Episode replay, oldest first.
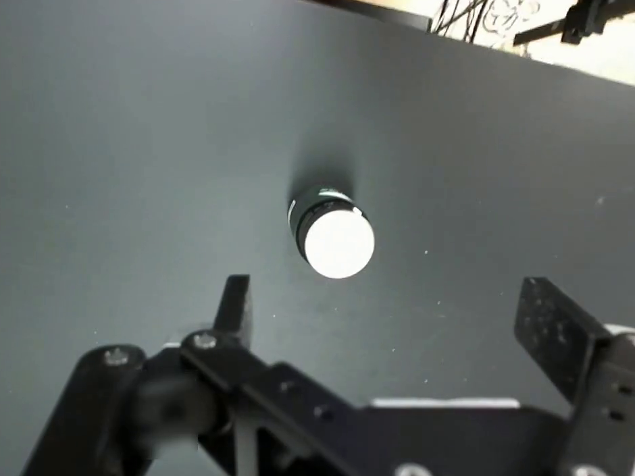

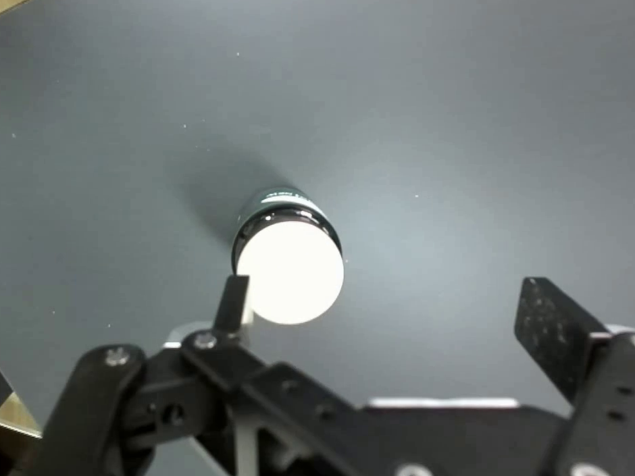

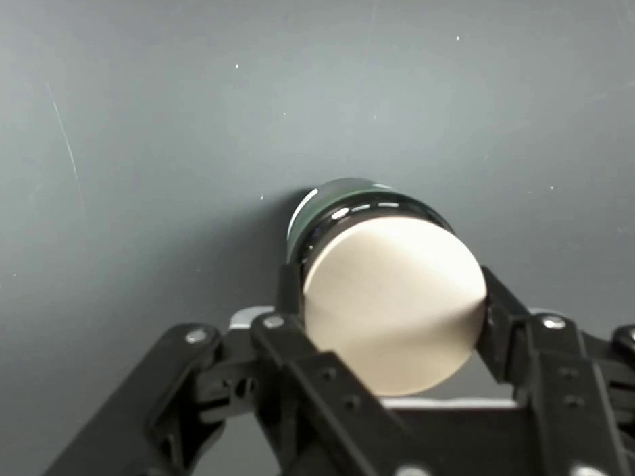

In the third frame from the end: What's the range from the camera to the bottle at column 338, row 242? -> The distance from the camera to the bottle at column 338, row 242 is 38.7 cm.
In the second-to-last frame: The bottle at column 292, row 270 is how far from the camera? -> Seen from the camera, the bottle at column 292, row 270 lies at a depth of 24.3 cm.
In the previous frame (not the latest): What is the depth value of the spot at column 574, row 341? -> The spot at column 574, row 341 sits 13.1 cm from the camera.
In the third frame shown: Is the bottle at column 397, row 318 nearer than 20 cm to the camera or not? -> Yep.
